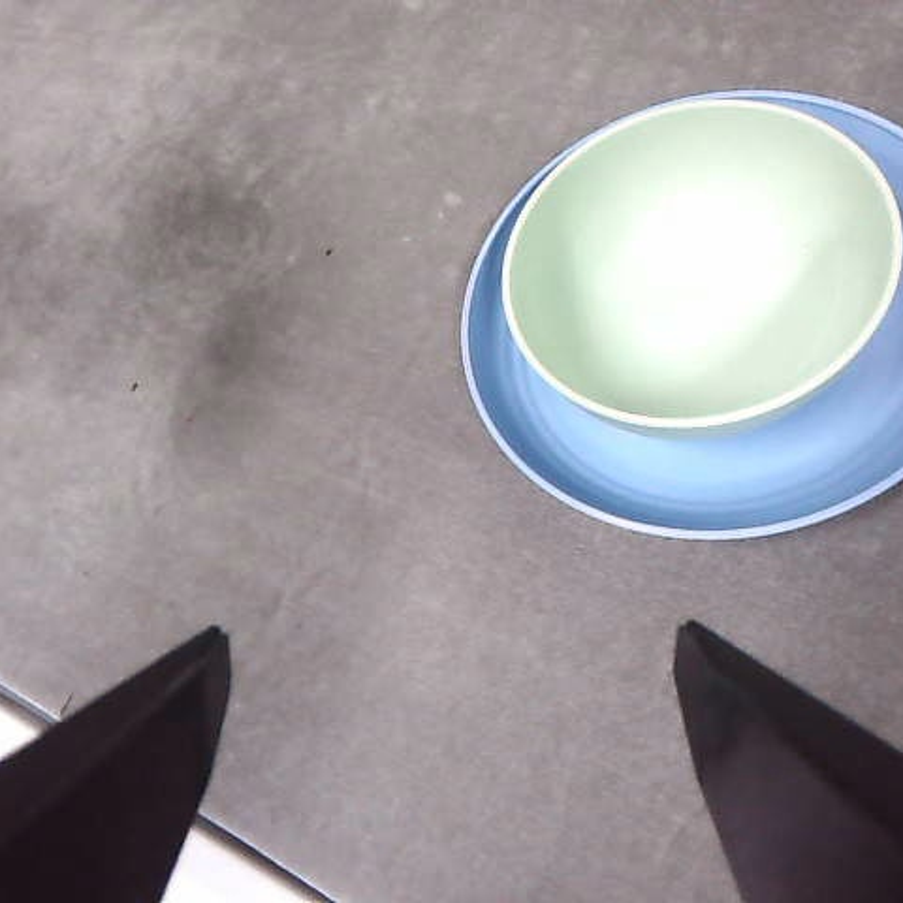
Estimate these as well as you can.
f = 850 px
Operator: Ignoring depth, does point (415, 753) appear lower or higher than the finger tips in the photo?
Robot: lower
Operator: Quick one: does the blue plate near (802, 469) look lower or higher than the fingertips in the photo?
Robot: higher
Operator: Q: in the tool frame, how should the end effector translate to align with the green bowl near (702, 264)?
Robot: right 11 centimetres, then up 1 centimetre
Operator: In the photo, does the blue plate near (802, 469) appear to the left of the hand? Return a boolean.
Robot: false
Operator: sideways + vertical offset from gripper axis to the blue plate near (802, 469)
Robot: right 13 centimetres, then down 5 centimetres
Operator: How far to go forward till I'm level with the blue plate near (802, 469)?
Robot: ~19 centimetres
